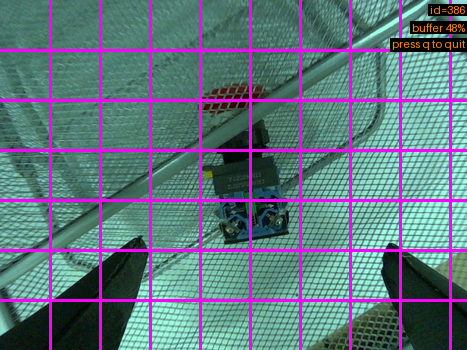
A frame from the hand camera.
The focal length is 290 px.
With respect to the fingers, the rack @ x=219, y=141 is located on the left.
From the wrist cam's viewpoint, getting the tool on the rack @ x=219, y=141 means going up.
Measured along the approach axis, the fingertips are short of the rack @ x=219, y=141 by 2.7 cm.
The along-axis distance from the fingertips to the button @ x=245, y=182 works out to 4.7 cm.
